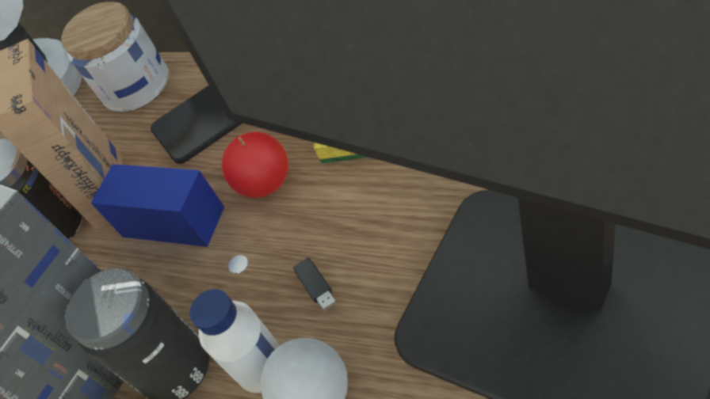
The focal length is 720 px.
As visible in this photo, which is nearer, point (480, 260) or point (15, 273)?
point (15, 273)

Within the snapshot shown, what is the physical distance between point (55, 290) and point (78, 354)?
63 millimetres

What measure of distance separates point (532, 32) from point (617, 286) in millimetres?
277

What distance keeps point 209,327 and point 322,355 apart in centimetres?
8.2

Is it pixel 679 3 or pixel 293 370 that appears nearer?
pixel 679 3

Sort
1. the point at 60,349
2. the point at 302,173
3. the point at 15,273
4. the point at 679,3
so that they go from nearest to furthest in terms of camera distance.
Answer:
1. the point at 679,3
2. the point at 15,273
3. the point at 60,349
4. the point at 302,173

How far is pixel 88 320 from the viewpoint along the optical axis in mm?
498

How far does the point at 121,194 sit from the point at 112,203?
0.011 metres

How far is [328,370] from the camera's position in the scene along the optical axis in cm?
50.5

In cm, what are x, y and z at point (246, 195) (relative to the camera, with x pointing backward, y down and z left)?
(-66.5, -0.3, 10.0)

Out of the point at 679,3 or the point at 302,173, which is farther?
the point at 302,173

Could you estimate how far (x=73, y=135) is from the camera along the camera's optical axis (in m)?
0.646

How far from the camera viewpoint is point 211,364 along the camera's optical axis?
0.592 metres

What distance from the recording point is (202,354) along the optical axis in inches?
22.70

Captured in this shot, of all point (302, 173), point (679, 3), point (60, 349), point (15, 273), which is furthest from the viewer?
point (302, 173)

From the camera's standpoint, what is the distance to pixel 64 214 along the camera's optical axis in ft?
2.275

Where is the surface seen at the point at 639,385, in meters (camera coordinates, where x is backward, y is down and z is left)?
(-0.488, 0.127, -0.193)

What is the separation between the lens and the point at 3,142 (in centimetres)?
65.7

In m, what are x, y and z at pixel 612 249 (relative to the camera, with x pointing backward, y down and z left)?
(-0.491, 0.034, -0.176)

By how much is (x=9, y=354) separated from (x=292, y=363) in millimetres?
195

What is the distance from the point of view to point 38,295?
0.503 metres

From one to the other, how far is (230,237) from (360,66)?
11.98 inches

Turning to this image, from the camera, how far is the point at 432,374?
0.535 metres
